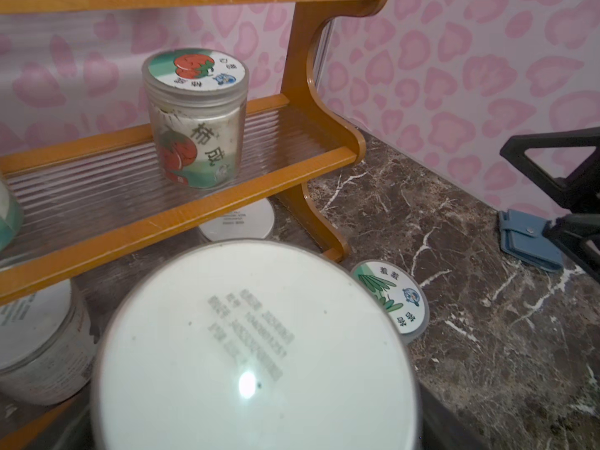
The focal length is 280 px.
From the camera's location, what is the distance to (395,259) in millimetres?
459

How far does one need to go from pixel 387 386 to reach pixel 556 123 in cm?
69.3

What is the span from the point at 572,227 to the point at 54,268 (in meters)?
0.317

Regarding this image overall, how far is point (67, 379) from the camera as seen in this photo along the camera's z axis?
0.213 meters

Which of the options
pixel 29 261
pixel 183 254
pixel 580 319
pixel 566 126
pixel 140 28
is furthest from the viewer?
pixel 566 126

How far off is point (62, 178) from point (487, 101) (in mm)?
722

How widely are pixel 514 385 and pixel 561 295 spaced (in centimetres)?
19.4

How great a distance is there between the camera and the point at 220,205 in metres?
0.232

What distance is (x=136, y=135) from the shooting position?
0.874 feet

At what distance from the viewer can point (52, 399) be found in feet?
0.711

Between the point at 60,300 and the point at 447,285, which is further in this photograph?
the point at 447,285

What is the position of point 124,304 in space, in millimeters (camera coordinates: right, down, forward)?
(-44, 19, 64)

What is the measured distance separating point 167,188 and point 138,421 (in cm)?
21.2

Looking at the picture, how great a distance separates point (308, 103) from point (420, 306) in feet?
0.821

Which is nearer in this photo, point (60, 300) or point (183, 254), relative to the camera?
point (183, 254)

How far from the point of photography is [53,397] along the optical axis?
21.4 centimetres

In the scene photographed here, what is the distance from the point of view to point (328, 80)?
80.3cm

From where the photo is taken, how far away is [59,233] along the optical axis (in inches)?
7.12

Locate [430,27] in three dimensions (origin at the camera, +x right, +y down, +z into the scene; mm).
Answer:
(261, -382, 613)

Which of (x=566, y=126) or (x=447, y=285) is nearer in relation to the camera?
(x=447, y=285)

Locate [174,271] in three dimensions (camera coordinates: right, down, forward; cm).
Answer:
(-3.5, 1.2, 7.4)

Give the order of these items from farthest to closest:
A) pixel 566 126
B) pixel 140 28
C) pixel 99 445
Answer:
1. pixel 566 126
2. pixel 140 28
3. pixel 99 445

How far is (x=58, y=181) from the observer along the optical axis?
0.209 metres
